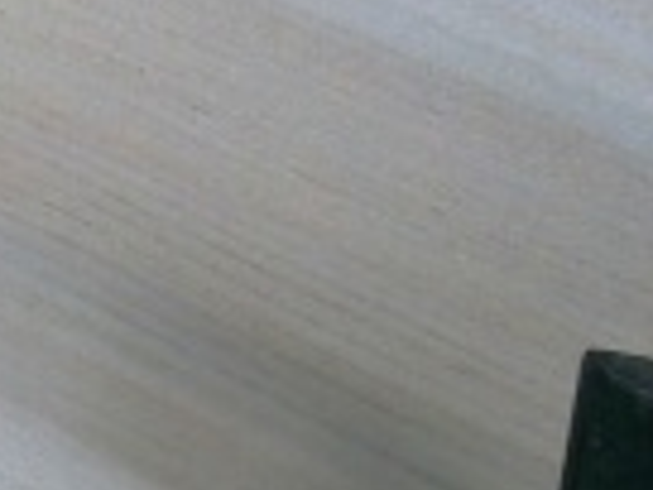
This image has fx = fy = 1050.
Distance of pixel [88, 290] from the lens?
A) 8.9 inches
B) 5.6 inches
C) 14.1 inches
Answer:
B)
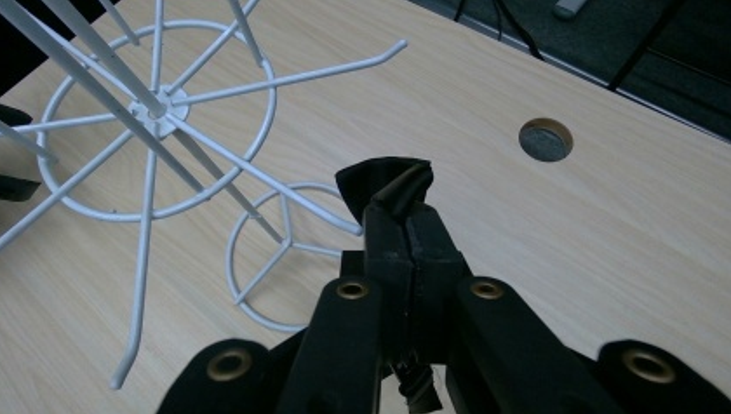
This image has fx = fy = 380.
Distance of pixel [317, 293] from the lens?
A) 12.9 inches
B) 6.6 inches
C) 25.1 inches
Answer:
A)
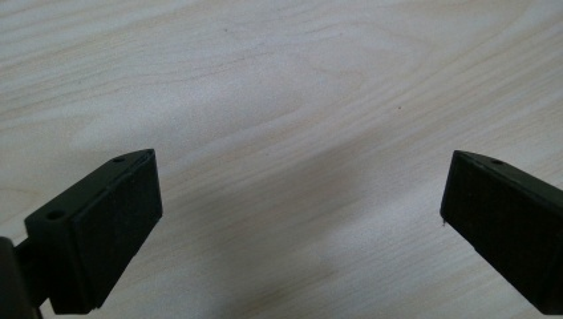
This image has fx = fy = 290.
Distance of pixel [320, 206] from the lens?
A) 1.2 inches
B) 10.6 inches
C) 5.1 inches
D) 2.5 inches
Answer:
C)
